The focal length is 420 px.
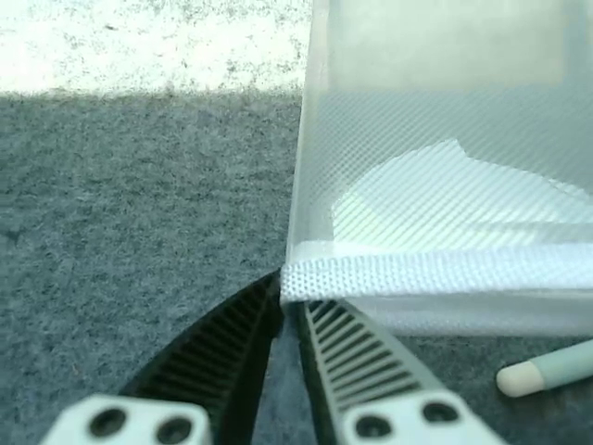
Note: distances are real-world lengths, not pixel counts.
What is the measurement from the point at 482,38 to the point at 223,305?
0.155 metres

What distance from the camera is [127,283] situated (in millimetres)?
190

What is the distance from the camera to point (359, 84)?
174 mm

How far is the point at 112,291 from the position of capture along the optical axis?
0.189 metres

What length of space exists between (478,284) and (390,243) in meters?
0.033

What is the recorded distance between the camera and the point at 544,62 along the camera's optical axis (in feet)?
0.560

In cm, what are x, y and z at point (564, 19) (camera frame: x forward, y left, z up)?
(18.0, -11.6, 8.7)

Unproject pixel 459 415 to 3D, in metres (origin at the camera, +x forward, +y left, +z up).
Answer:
(0.071, -0.027, -0.033)

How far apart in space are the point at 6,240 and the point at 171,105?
0.102 metres

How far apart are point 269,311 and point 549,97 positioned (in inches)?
5.45

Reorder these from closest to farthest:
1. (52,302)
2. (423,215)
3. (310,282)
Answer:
(310,282) < (423,215) < (52,302)

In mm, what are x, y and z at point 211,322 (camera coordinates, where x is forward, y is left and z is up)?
(105, 21, -25)

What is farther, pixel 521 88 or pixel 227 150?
pixel 227 150

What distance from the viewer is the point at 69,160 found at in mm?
208

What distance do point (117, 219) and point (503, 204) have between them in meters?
0.165

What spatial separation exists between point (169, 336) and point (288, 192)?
0.084 m

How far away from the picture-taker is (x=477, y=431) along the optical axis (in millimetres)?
69

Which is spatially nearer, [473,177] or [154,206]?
[473,177]

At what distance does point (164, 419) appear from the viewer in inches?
2.85

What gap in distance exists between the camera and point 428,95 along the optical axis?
16.9 centimetres

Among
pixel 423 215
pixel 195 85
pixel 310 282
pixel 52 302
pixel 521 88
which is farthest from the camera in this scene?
pixel 195 85

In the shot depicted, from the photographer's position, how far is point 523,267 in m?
0.110

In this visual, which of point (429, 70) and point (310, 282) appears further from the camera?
point (429, 70)
